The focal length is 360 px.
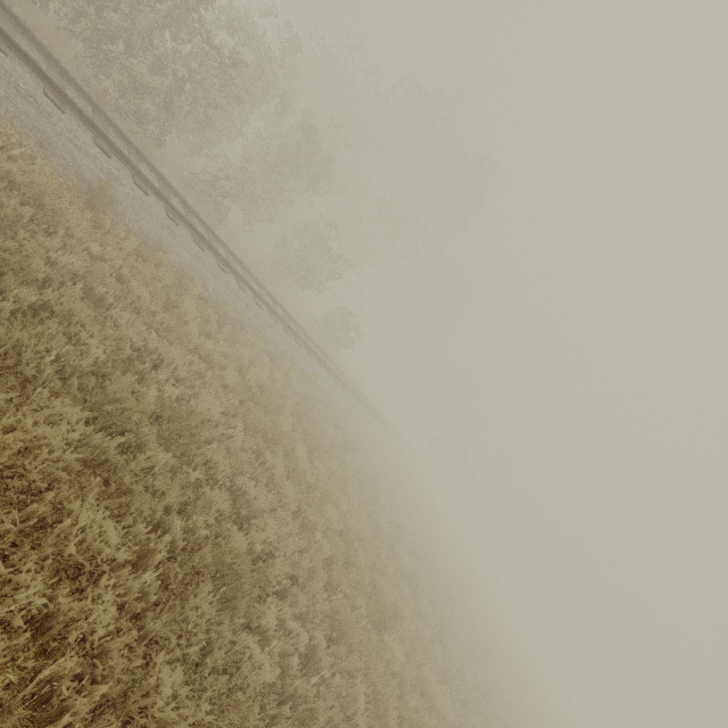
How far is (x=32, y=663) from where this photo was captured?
273cm

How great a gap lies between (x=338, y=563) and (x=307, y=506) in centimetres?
132

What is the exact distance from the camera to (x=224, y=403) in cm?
718

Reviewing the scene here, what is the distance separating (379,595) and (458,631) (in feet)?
21.0

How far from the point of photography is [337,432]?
1356 centimetres

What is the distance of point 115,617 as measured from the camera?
317cm

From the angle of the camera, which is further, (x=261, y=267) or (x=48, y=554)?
(x=261, y=267)

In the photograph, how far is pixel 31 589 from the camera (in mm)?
2652

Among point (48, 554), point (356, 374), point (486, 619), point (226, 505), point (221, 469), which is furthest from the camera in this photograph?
point (356, 374)

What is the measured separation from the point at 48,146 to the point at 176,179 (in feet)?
24.0

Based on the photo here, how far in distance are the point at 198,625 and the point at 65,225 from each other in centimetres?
588

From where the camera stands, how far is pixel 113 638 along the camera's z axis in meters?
3.11

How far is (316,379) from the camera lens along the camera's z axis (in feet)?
47.3

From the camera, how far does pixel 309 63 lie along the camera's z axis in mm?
21906

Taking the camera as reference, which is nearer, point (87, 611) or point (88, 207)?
point (87, 611)

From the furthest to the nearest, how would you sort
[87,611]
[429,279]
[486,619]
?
[429,279]
[486,619]
[87,611]

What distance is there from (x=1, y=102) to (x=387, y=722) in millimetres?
11522

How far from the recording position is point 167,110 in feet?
37.4

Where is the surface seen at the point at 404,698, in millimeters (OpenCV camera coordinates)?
(786, 6521, 7086)

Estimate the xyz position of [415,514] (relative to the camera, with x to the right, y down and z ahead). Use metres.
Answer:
(2.80, 8.15, 19.67)

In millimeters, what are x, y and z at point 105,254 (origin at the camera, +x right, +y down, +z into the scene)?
(-4571, -1939, 6430)

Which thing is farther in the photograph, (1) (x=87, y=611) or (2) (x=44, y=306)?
(2) (x=44, y=306)

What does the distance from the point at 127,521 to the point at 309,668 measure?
145 inches
